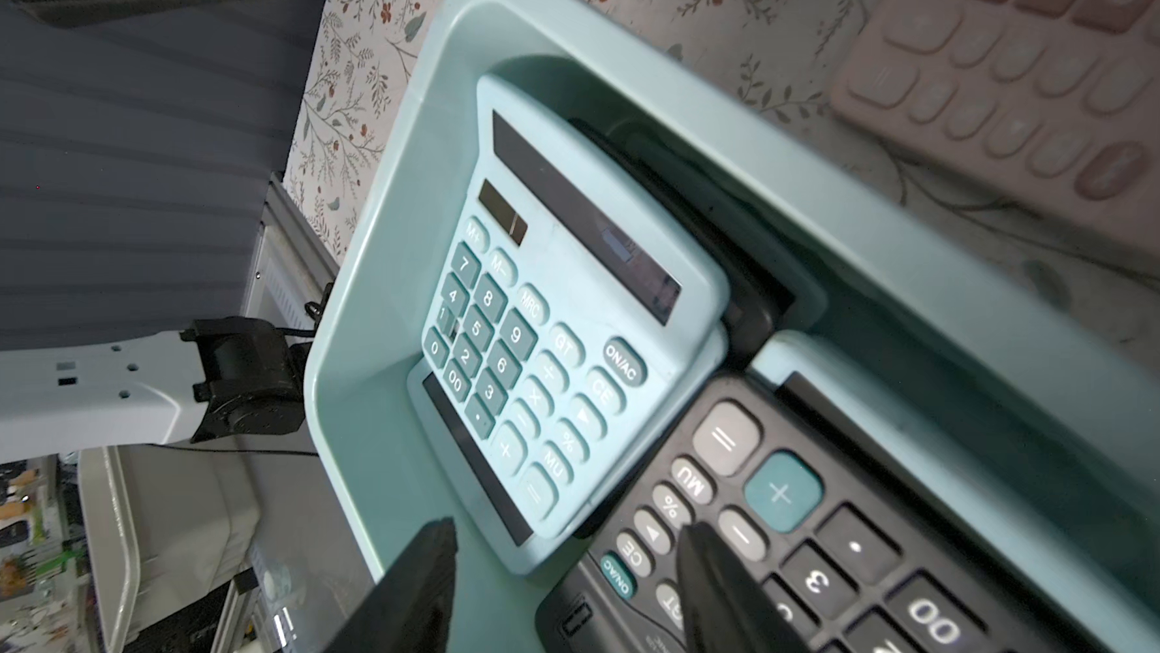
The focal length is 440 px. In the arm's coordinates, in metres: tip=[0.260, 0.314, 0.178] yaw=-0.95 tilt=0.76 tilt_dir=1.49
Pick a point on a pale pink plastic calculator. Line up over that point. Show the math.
Pale pink plastic calculator: at (1031, 63)
Spot straight below the gripper: (685, 456)
Offset right in the picture ≈ 0.095 m
Offset up in the picture ≈ 0.130 m
Picture right, in the arm's axes = (cos(yaw), sin(yaw)) = (cos(-0.95), sin(-0.95)) = (0.582, -0.813)
Picture up, in the arm's axes = (-sin(yaw), cos(yaw)) = (0.813, 0.582)
Move = offset right × picture right + offset up × picture up = 0.095 × (0.582, -0.813) + 0.130 × (0.813, 0.582) = (0.161, -0.002) m
Target = tip + move = (0.260, 0.314) + (0.161, -0.002) = (0.421, 0.312) m
Length of the move = √(0.161² + (-0.002)²) = 0.161 m
Lined up already (within 0.02 m)? 0.161 ≥ 0.02, so no
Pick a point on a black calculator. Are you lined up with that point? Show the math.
Black calculator: at (913, 616)
Spot straight below the gripper: (685, 456)
Offset right in the picture ≈ 0.060 m
Offset up in the picture ≈ -0.024 m
Picture right, in the arm's axes = (cos(yaw), sin(yaw)) = (cos(-0.95), sin(-0.95)) = (0.582, -0.813)
Picture up, in the arm's axes = (-sin(yaw), cos(yaw)) = (0.813, 0.582)
Move = offset right × picture right + offset up × picture up = 0.060 × (0.582, -0.813) + (-0.024) × (0.813, 0.582) = (0.015, -0.063) m
Target = tip + move = (0.260, 0.314) + (0.015, -0.063) = (0.275, 0.251) m
Length of the move = √(0.015² + (-0.063)²) = 0.065 m
Lined up (within 0.02 m)? 0.065 ≥ 0.02, so no
